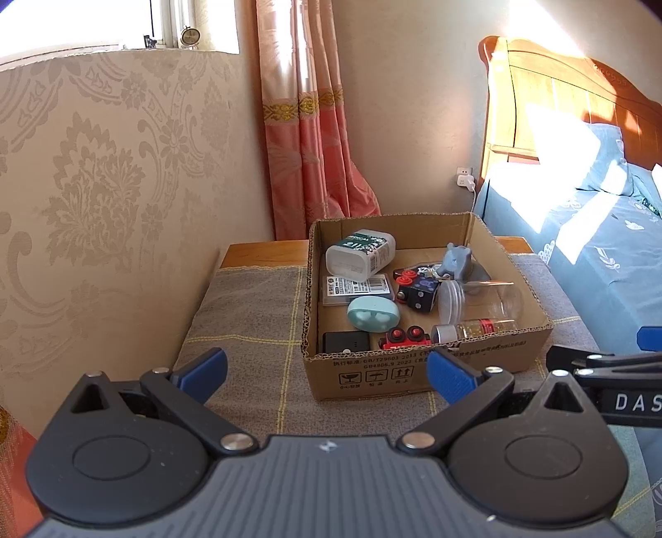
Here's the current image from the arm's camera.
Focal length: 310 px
[request] Report the depth value at the point at (x=356, y=390). A rough figure will do. Use a full sentence.
[reply] The distance between the lens and the point at (x=356, y=390) is 286 millimeters.
[request] Next, the distance between the point at (x=486, y=82) and the point at (x=299, y=416). A rough figure will do. Use a full sentence.
[reply] As the crow flies, the point at (x=486, y=82) to the point at (x=299, y=416) is 1549 millimeters.
[request] Is the point at (x=386, y=284) more than 600 millimeters from where the picture was taken? True or false?
[reply] False
